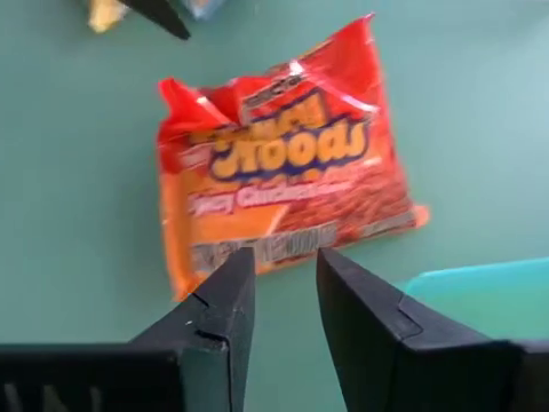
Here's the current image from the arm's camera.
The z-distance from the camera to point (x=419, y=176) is 10 in.
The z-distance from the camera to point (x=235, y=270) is 3 in.
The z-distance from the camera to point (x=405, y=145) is 10 in.
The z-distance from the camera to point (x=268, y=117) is 7 in.
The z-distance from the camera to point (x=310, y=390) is 8 in.
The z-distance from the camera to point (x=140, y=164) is 9 in.
